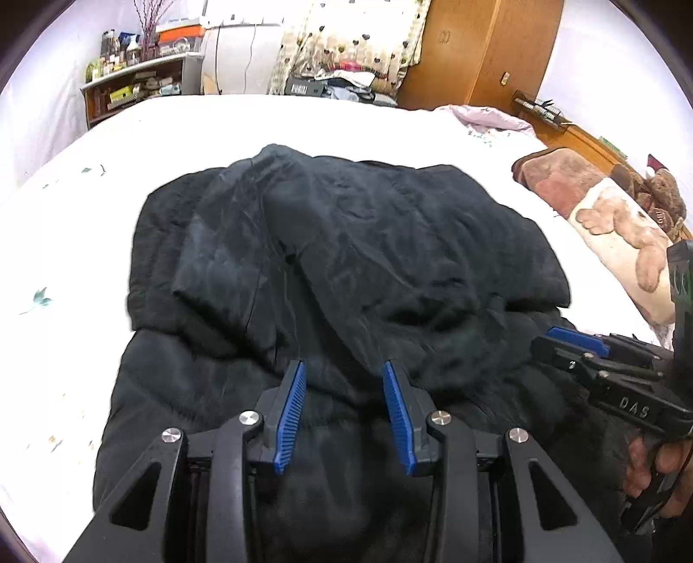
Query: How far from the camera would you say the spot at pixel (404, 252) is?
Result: 16.8 centimetres
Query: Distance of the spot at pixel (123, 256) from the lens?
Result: 19.2 centimetres
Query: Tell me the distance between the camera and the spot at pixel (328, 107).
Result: 73.8 centimetres
